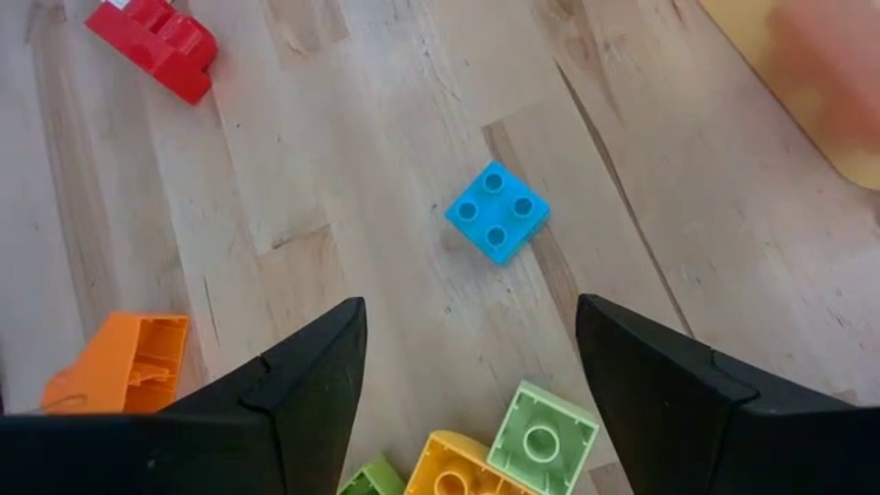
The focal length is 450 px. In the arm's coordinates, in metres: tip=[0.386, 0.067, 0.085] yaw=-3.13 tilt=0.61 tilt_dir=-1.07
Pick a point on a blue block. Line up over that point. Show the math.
Blue block: at (497, 211)
Going straight down, the gripper lands at: (528, 321)
Gap right in the picture ≈ -0.008 m
Gap up in the picture ≈ 0.044 m
Picture right, in the arm's axes = (cos(yaw), sin(yaw)) = (cos(-3.13), sin(-3.13)) = (-1.000, -0.012)
Picture up, in the arm's axes = (-sin(yaw), cos(yaw)) = (0.012, -1.000)
Move = gap right × picture right + gap up × picture up = -0.008 × (-1.000, -0.012) + 0.044 × (0.012, -1.000) = (0.009, -0.044) m
Goal = tip + move = (0.386, 0.067) + (0.009, -0.044) = (0.395, 0.023) m
Length of the move = √(0.009² + (-0.044)²) = 0.045 m
Lined up to begin with (within 0.02 m)? 0.045 ≥ 0.02, so no
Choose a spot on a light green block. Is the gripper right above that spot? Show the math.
Light green block: at (542, 439)
Going straight down, the gripper lands at: (528, 321)
Gap right in the picture ≈ 0.006 m
Gap up in the picture ≈ -0.044 m
Picture right, in the arm's axes = (cos(yaw), sin(yaw)) = (cos(-3.13), sin(-3.13)) = (-1.000, -0.012)
Picture up, in the arm's axes = (-sin(yaw), cos(yaw)) = (0.012, -1.000)
Move = gap right × picture right + gap up × picture up = 0.006 × (-1.000, -0.012) + (-0.044) × (0.012, -1.000) = (-0.007, 0.044) m
Goal = tip + move = (0.386, 0.067) + (-0.007, 0.044) = (0.379, 0.111) m
Length of the move = √((-0.007)² + 0.044²) = 0.045 m
Lined up (within 0.02 m)? 0.045 ≥ 0.02, so no
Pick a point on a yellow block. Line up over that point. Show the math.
Yellow block: at (447, 473)
Going straight down, the gripper lands at: (528, 321)
Gap right in the picture ≈ -0.030 m
Gap up in the picture ≈ -0.059 m
Picture right, in the arm's axes = (cos(yaw), sin(yaw)) = (cos(-3.13), sin(-3.13)) = (-1.000, -0.012)
Picture up, in the arm's axes = (-sin(yaw), cos(yaw)) = (0.012, -1.000)
Move = gap right × picture right + gap up × picture up = -0.030 × (-1.000, -0.012) + (-0.059) × (0.012, -1.000) = (0.029, 0.059) m
Goal = tip + move = (0.386, 0.067) + (0.029, 0.059) = (0.415, 0.126) m
Length of the move = √(0.029² + 0.059²) = 0.066 m
Lined up to begin with (within 0.02 m)? 0.066 ≥ 0.02, so no
